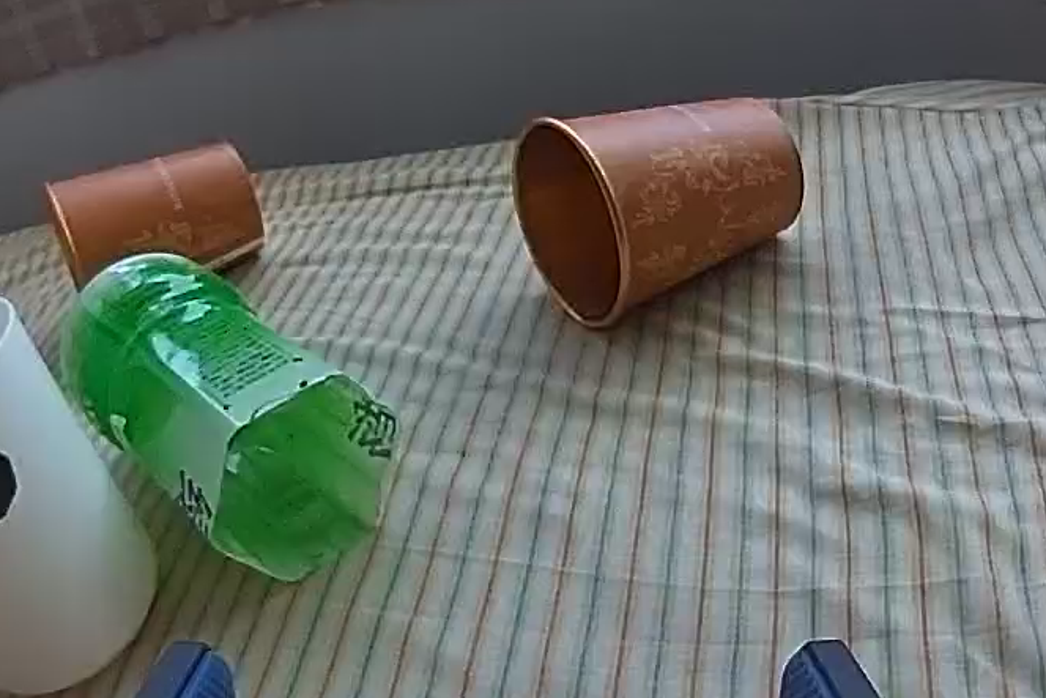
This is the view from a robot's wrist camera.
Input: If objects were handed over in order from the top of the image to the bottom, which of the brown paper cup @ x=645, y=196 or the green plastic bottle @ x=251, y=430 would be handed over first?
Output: the brown paper cup
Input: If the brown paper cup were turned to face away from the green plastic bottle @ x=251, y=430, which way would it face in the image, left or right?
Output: right
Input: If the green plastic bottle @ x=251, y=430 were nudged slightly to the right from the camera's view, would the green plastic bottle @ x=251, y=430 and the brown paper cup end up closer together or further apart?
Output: closer together
